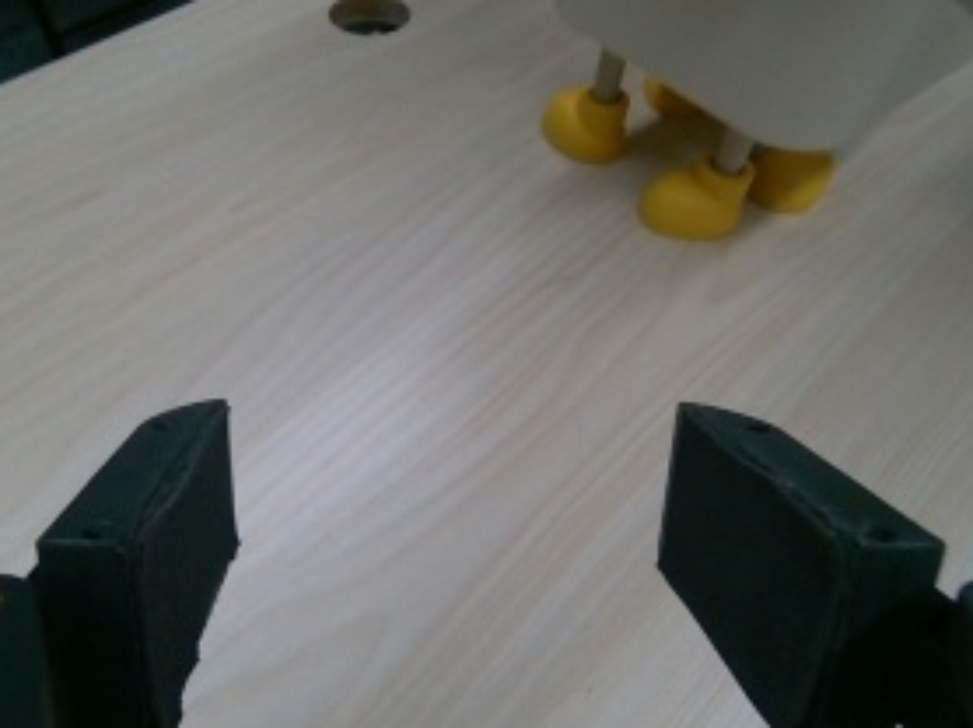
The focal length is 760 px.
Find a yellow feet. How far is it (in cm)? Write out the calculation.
Location: (698, 194)
Endpoints: (640, 189), (740, 206)
Size in pixels = sqrt((740 - 640)^2 + (206 - 189)^2) = 101 px
True size ≈ 4.5 cm
Depth = focal length * true size / size in pixels = 760 * 4.5 / 101 = 33.9 cm
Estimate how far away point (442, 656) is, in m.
0.241
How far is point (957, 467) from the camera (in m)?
0.282
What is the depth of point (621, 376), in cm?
30.5
